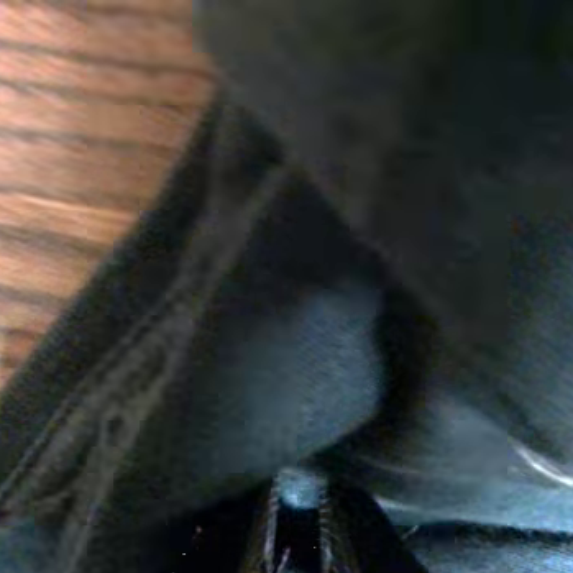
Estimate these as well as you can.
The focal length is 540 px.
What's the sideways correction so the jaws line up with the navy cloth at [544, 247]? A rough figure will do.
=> 3 centimetres to the right
